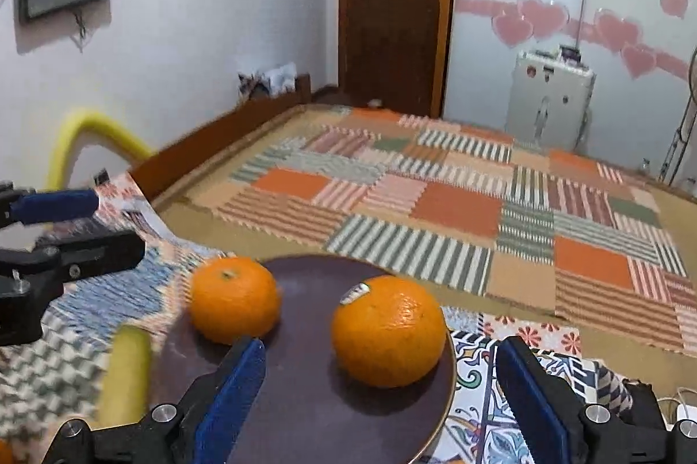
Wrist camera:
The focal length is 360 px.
The position of the sticker at x=361, y=289, relative to the dark round plate at x=320, y=439 in the camera's left/right, up/down and forward/back directions, is 2 cm right, 9 cm up and 2 cm forward.
Sliding the small orange fruit at x=390, y=336 over to the dark round plate at x=320, y=439 would move it in the image in this vertical direction: down.
